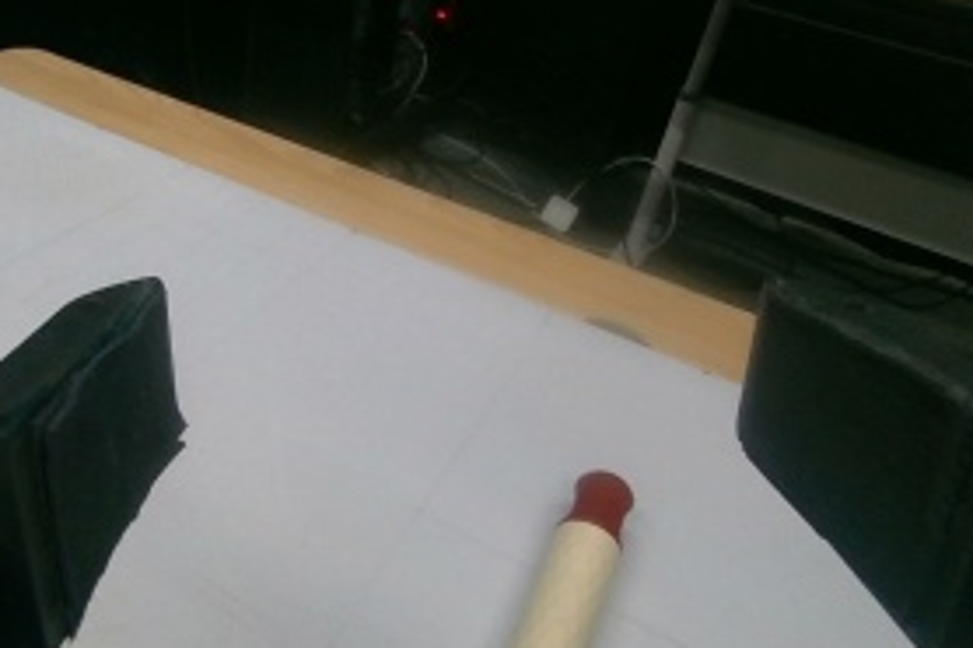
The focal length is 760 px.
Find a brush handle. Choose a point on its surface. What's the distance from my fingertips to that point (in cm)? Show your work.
Where the fingertips would meet: at (457, 341), depth ≈ 11.2 cm
Brush handle: at (551, 639), depth ≈ 22.6 cm
Forward = object depth - fingertip depth = 22.6 - 11.2 = 11.4 cm
Right of the fingertips ≈ 3.7 cm
Down from the fingertips ≈ 9.5 cm
Total distance = sqrt(forward^2 + right^2 + down^2) = sqrt(11.4^2 + 3.7^2 + 9.5^2) = 15.3 cm
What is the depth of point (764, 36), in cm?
140.4
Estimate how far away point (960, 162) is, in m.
1.35
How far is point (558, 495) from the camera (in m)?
0.30
